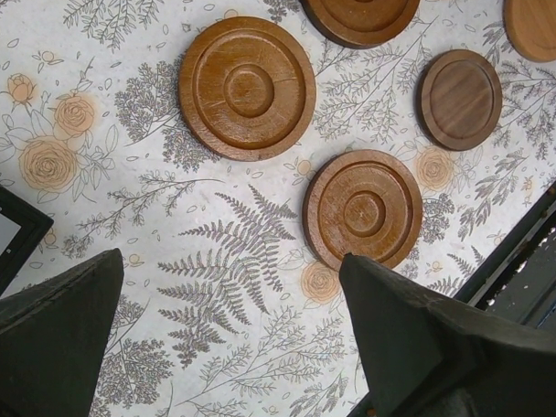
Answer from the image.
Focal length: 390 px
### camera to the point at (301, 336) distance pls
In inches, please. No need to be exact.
approx. 14in

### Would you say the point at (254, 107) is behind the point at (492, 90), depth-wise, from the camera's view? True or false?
false

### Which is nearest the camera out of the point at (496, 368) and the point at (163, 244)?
the point at (496, 368)

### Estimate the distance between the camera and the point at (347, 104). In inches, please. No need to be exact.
approx. 13in

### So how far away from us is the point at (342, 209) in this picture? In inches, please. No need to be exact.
approx. 13in

